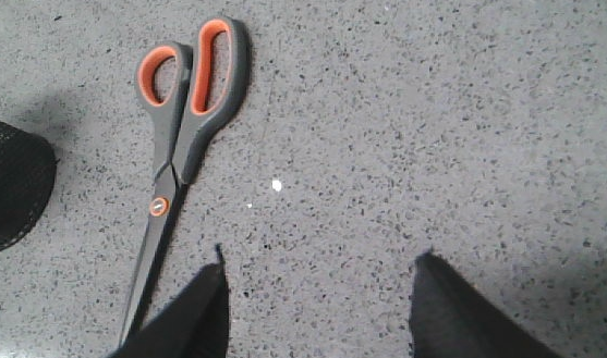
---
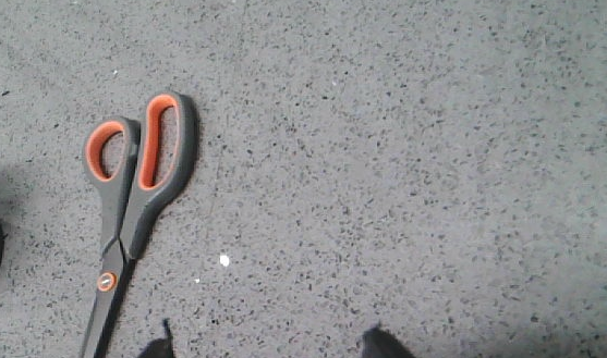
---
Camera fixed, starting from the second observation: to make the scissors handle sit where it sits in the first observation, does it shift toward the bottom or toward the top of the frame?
toward the top
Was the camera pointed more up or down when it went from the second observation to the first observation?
down
